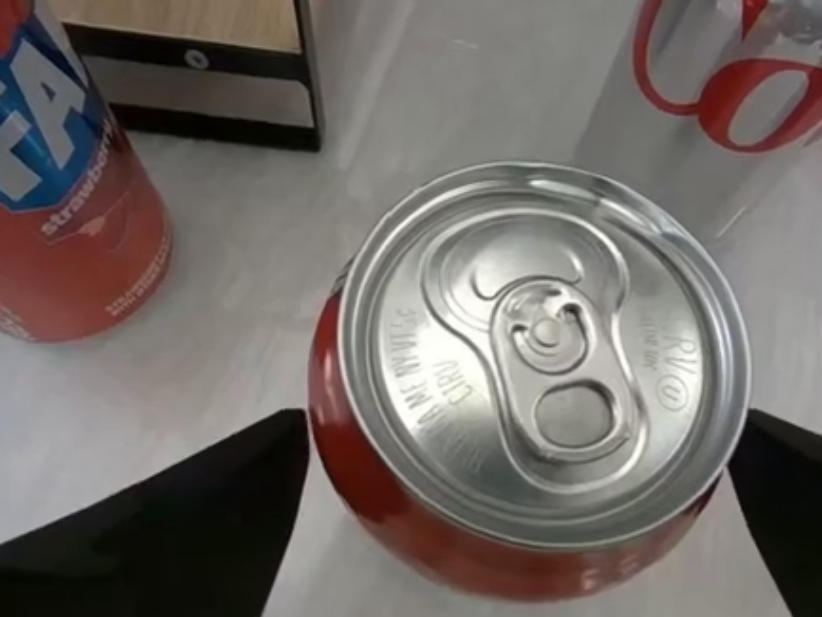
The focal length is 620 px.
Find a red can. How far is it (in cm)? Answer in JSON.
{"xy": [532, 352], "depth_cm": 8.7}
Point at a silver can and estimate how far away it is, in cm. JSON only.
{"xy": [756, 54], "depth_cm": 13.6}
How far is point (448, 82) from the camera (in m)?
0.255
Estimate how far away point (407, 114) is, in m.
0.246
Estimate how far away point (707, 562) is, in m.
0.192
